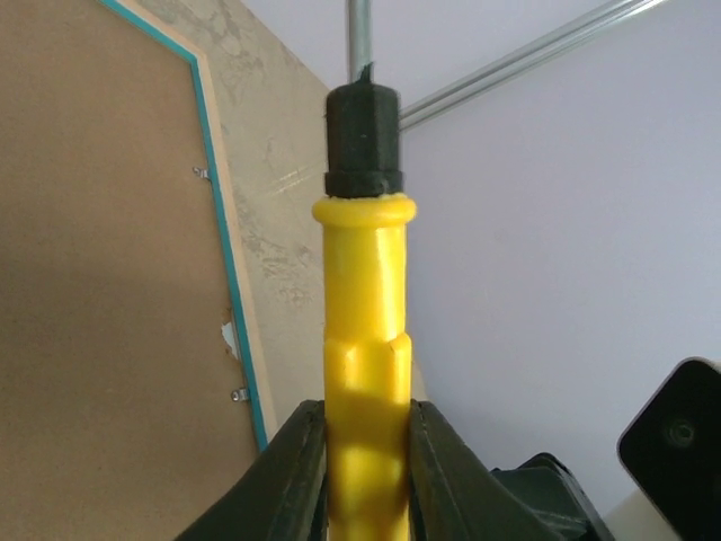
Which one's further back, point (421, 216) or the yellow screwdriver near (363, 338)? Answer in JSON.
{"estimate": "point (421, 216)"}

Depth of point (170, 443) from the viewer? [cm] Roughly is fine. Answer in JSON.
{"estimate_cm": 25}

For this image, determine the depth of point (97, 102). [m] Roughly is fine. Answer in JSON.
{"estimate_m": 0.28}

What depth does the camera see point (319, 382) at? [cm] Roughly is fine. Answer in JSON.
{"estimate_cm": 42}

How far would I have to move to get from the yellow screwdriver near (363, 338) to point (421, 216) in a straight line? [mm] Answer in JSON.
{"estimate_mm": 708}

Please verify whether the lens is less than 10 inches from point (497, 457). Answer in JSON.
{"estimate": false}

